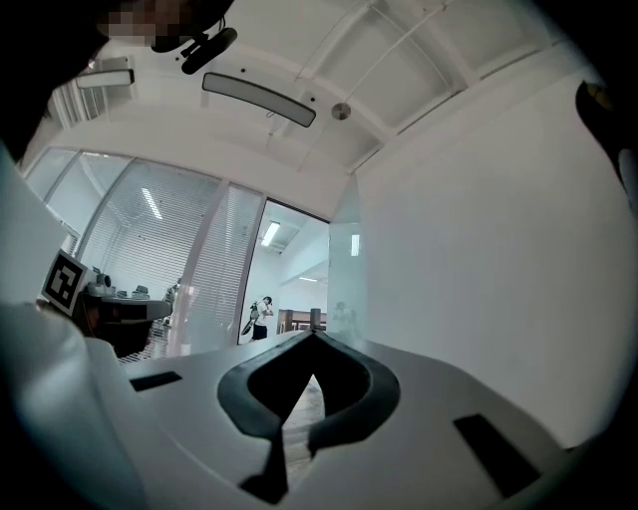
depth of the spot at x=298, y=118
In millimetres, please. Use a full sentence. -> The estimated depth of the spot at x=298, y=118 from the camera is 1159 millimetres.
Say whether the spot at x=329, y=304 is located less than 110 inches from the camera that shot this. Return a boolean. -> True
